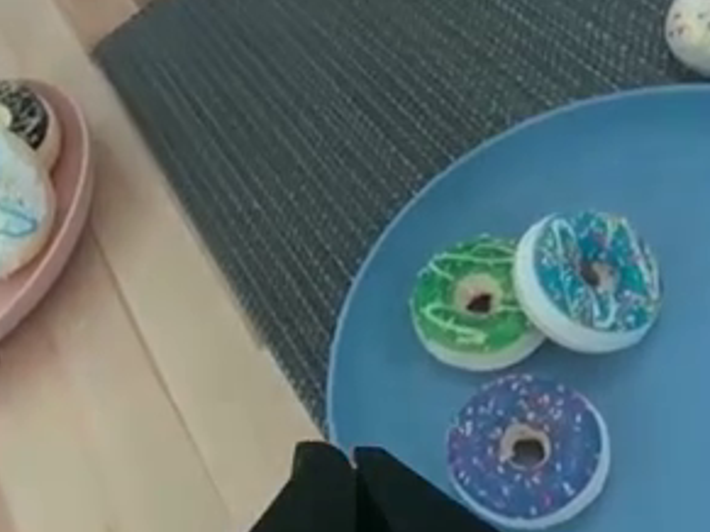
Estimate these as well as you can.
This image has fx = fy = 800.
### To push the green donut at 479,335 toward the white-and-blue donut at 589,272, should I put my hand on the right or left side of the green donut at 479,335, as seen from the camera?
left

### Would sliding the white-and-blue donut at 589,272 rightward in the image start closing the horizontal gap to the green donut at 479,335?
no

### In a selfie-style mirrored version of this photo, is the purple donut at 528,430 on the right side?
no

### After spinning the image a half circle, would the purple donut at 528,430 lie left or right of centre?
left

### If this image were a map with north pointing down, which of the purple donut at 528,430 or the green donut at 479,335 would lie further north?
the purple donut

